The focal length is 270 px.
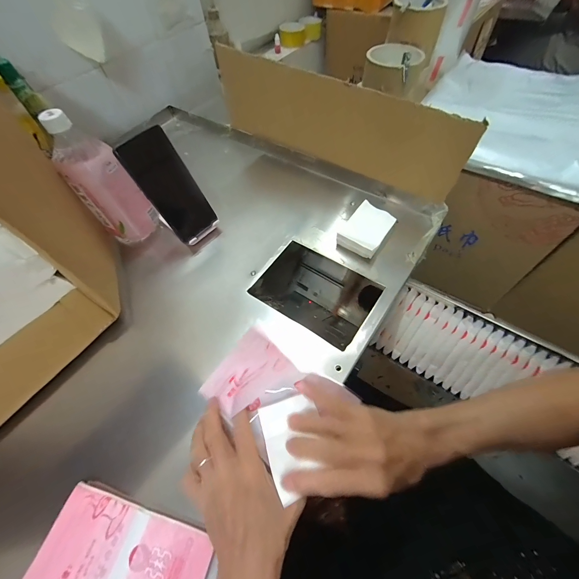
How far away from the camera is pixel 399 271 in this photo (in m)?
0.422

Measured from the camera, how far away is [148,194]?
0.402 m

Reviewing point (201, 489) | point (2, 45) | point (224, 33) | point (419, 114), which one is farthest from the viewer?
point (224, 33)

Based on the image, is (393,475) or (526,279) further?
(526,279)

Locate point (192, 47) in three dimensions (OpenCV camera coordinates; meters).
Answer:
(-0.241, -0.601, 0.669)

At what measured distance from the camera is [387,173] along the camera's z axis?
18.14 inches

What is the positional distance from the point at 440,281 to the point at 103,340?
746mm

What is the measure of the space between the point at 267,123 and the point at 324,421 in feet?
1.627

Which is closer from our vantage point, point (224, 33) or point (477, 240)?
point (477, 240)

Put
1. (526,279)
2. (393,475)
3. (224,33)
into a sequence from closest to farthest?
1. (393,475)
2. (526,279)
3. (224,33)

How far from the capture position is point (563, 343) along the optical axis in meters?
0.611

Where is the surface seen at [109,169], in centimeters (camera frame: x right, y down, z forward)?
(-26.0, -17.4, 39.1)

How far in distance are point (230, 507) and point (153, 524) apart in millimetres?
89

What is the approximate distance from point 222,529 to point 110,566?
12.0cm

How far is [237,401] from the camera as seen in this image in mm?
332

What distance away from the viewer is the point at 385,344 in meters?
0.459

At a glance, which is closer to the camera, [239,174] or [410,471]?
[410,471]

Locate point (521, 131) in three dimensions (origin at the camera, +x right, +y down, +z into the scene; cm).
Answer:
(40.1, -27.3, 46.7)

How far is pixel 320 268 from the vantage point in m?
0.585

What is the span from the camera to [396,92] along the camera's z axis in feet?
1.560

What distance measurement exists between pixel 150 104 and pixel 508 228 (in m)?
0.834

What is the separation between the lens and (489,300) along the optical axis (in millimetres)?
666

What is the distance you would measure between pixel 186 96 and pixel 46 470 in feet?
2.781
